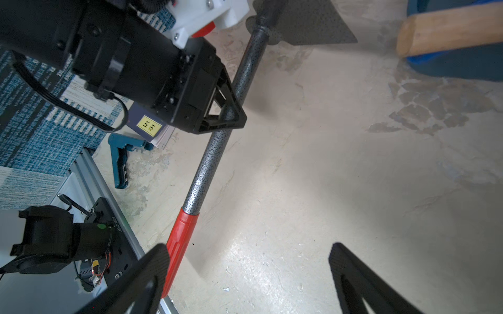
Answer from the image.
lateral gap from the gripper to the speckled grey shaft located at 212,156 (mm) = left by 46
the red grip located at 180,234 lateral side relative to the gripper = left
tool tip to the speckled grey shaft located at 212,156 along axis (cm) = 13
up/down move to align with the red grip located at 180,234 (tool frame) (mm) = down by 85
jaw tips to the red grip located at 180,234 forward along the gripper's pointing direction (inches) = 3
